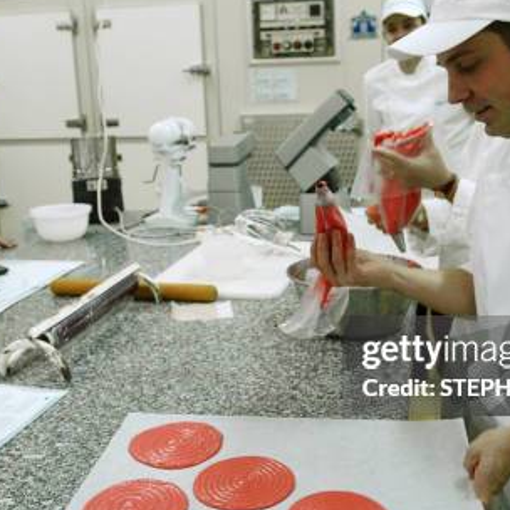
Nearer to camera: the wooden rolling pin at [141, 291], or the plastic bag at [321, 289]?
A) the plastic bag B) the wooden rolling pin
A)
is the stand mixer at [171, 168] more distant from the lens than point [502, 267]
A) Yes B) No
A)
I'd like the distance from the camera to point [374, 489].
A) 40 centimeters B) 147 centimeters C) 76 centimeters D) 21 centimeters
B)
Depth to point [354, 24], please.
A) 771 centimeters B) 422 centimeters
B)
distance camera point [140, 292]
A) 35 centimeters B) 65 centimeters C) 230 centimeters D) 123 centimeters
C)
